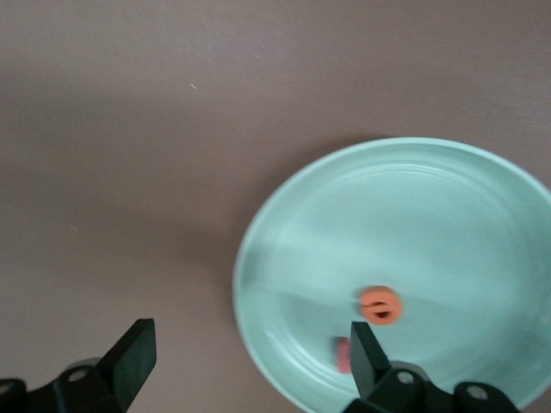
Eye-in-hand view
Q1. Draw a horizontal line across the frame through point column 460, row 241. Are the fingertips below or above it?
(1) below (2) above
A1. (1) below

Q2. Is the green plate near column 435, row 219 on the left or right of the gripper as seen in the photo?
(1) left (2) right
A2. (2) right

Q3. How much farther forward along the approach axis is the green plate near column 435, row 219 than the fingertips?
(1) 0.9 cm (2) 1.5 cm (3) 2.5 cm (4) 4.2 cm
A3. (4) 4.2 cm

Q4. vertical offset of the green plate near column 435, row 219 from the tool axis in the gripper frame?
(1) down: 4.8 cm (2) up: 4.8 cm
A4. (2) up: 4.8 cm

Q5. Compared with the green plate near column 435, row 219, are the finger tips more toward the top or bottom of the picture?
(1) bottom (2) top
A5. (1) bottom

